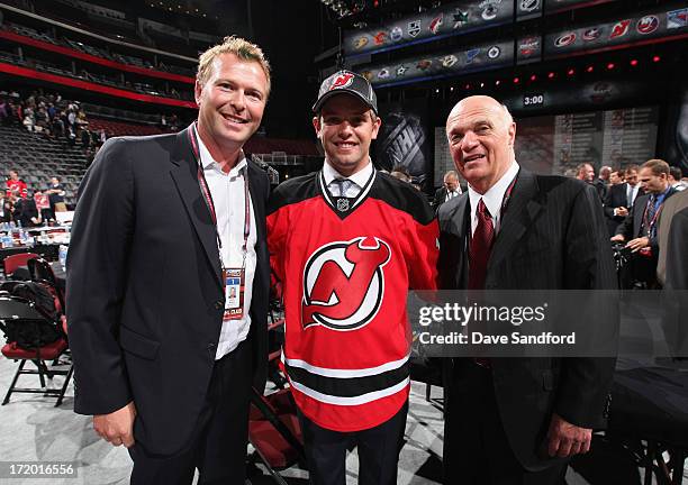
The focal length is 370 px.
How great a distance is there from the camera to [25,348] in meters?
2.97

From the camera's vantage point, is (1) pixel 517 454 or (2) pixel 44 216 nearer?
(1) pixel 517 454

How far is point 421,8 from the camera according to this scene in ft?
52.4

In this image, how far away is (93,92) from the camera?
20.2 meters

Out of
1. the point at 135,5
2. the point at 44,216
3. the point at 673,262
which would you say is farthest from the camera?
the point at 135,5

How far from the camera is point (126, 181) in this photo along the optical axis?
1202 millimetres

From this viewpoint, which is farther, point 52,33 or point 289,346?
point 52,33

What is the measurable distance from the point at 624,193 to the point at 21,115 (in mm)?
20900

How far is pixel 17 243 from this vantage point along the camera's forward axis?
5.86 metres

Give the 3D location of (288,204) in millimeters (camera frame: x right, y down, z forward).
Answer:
(-236, -160, 1553)

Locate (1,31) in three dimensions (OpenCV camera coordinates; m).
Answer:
(-15.36, -9.46, 16.42)

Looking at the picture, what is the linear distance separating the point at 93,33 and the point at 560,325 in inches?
1108

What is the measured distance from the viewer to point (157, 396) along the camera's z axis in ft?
4.17

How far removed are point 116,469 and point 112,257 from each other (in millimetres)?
1910

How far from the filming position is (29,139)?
15.3 meters

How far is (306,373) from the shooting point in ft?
4.73

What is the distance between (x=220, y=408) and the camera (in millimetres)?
1518

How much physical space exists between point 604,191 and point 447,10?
952cm

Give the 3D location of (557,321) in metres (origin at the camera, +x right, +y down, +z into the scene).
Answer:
(0.77, 0.29, 1.32)

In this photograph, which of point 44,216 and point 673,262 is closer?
point 673,262

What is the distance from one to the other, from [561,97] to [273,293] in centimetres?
1196

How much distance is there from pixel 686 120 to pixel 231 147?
38.7ft

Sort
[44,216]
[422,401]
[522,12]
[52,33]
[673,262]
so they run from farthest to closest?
[52,33] > [522,12] > [44,216] > [422,401] > [673,262]
